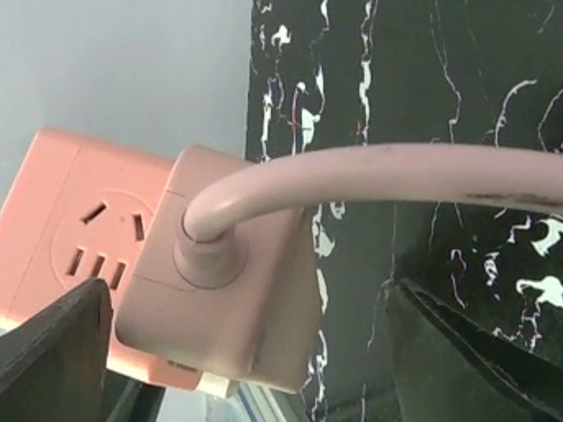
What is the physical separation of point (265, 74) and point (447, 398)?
0.924ft

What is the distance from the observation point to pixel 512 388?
83 mm

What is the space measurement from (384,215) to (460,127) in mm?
67

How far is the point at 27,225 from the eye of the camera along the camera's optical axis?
18.4 centimetres

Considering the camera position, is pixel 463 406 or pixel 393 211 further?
pixel 393 211

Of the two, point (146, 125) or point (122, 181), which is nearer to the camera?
point (122, 181)

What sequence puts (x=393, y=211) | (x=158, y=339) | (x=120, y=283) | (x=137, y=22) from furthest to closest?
(x=137, y=22), (x=393, y=211), (x=120, y=283), (x=158, y=339)

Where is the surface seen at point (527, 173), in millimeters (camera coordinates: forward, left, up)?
(82, -31, 5)

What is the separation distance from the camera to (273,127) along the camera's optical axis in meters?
0.367

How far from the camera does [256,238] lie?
0.131 meters

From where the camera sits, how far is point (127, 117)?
0.434m

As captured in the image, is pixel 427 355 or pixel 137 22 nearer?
pixel 427 355

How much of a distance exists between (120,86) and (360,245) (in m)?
0.207

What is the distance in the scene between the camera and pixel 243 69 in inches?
17.35

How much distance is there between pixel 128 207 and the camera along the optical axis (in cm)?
17.9

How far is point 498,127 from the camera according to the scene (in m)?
0.205

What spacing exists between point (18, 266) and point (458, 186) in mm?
138

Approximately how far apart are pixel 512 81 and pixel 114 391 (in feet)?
0.634

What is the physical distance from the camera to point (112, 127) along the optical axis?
435 mm

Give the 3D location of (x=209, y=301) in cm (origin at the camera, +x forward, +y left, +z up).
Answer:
(12.9, 1.5, -1.8)

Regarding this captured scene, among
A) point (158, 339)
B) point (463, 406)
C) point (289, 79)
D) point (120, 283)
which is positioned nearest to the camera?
point (463, 406)

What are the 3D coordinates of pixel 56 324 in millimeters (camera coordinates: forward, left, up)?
(109, 39, -20)

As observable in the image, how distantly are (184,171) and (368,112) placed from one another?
5.84 inches
